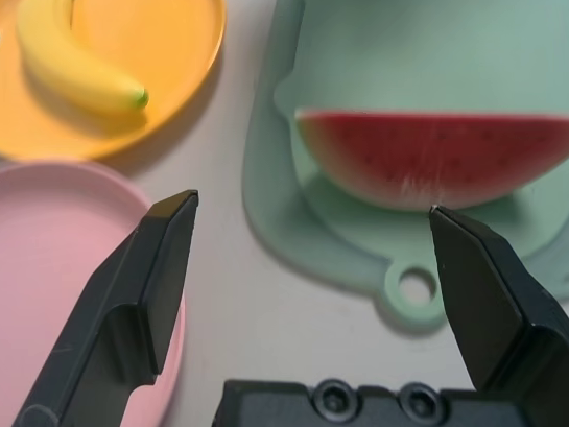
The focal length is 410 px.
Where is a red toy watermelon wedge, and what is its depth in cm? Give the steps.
Position in the image: (436, 151)
Endpoints: (314, 158), (561, 163)
Span in pixels = sqrt((561 - 314)^2 + (163 - 158)^2) = 247 px
True span: about 10.9 cm
Depth = focal length * true span / span in pixels = 410 * 10.9 / 247 = 18.1 cm
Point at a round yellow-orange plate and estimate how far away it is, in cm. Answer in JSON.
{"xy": [180, 31], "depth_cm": 30.5}
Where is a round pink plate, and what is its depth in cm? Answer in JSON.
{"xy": [38, 282], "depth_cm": 25.1}
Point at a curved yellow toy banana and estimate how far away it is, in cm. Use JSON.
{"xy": [70, 58], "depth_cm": 28.5}
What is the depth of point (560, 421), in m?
0.07
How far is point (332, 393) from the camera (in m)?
0.06
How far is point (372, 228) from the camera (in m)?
0.23
